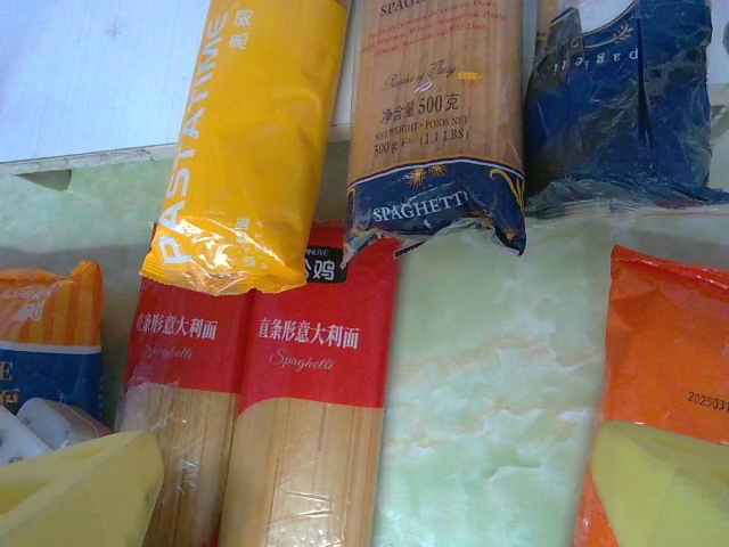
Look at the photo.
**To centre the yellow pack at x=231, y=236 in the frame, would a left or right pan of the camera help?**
left

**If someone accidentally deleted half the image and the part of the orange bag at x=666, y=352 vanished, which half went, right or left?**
right

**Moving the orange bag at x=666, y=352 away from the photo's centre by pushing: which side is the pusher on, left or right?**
left

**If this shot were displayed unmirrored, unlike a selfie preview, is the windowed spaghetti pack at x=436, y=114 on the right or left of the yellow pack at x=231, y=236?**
right

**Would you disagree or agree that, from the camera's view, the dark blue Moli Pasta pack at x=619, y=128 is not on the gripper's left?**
agree

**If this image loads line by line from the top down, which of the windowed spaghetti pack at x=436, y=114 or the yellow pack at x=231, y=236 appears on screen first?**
the windowed spaghetti pack

